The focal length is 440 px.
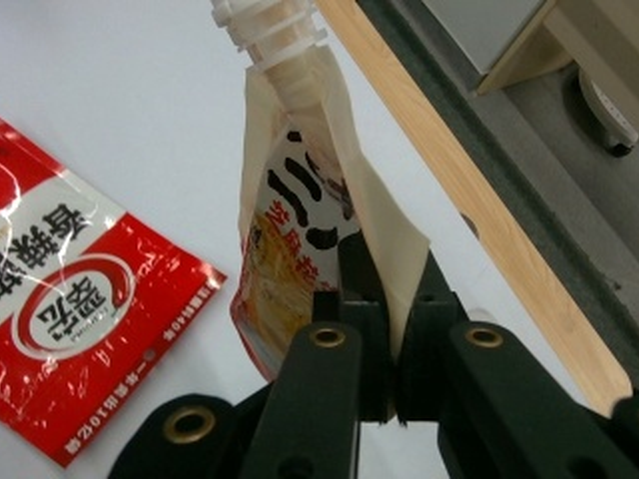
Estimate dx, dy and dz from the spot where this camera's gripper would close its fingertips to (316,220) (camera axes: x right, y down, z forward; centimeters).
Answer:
(-1.5, -1.1, 0.3)

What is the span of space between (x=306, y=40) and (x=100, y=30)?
1.450 feet

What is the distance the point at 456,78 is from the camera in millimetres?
1562

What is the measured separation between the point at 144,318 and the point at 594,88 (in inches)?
72.66

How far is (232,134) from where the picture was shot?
42.3 centimetres

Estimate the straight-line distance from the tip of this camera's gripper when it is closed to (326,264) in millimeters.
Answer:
15

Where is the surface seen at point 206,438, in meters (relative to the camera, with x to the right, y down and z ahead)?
(-0.014, 0.024, 0.053)

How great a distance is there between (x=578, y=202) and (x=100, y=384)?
1.581 metres

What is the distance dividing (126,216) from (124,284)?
0.194 feet

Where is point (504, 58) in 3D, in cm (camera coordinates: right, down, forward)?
(62.4, -61.1, 142.8)

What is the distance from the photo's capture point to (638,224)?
4.908 ft

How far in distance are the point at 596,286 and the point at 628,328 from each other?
0.152m

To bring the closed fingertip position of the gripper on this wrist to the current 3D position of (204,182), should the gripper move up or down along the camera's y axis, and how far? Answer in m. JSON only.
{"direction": "up", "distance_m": 0.057}

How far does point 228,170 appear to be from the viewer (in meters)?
0.405

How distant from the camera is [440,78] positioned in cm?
153.5

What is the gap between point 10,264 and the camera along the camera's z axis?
1.028 feet

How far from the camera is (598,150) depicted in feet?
5.303

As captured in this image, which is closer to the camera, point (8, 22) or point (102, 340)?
point (102, 340)

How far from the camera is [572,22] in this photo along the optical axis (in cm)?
122.9

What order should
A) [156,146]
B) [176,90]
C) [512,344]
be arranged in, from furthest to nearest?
[176,90] > [156,146] > [512,344]

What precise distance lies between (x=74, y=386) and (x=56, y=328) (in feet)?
0.143

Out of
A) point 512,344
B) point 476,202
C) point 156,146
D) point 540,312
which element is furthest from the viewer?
point 476,202

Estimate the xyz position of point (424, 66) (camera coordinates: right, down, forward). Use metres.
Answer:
(0.379, -0.622, 1.541)

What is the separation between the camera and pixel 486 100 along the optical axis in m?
1.560

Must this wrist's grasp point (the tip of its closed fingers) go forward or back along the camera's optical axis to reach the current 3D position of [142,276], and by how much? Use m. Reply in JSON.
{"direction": "forward", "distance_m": 0.225}

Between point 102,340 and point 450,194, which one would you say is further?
point 450,194

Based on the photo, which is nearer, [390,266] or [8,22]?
[390,266]
